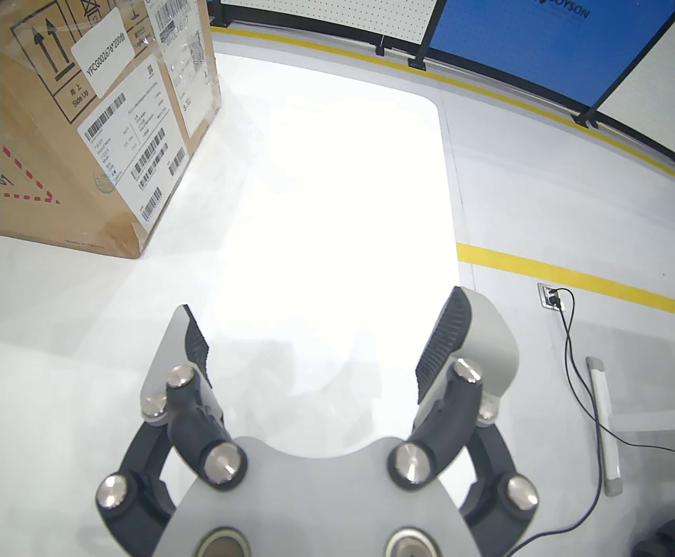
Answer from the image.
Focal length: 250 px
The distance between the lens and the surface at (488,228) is one hundred twenty-four centimetres.
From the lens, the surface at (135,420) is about sixteen centimetres away.
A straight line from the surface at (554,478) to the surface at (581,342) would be fifty-eight centimetres long.
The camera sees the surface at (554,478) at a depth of seventy-eight centimetres.
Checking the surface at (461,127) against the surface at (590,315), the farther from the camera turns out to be the surface at (461,127).
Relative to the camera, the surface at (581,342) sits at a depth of one hundred five centimetres.
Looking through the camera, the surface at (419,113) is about thirty-six centimetres away.
